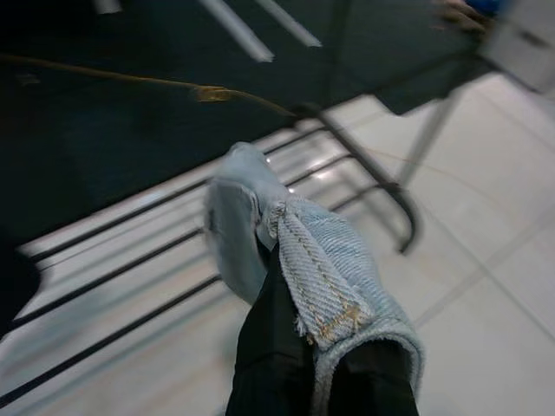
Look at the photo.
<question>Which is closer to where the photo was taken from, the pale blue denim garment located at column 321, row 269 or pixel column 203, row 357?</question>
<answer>the pale blue denim garment located at column 321, row 269</answer>
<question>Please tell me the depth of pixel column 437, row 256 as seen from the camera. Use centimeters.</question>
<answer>87.7 centimeters</answer>
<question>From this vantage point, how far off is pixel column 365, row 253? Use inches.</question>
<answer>3.1 inches</answer>
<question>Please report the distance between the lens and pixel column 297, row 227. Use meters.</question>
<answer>0.080 meters</answer>
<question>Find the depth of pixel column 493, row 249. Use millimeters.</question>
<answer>910 millimeters</answer>
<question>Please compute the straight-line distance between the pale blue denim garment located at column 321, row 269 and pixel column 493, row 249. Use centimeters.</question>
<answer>100.9 centimeters</answer>
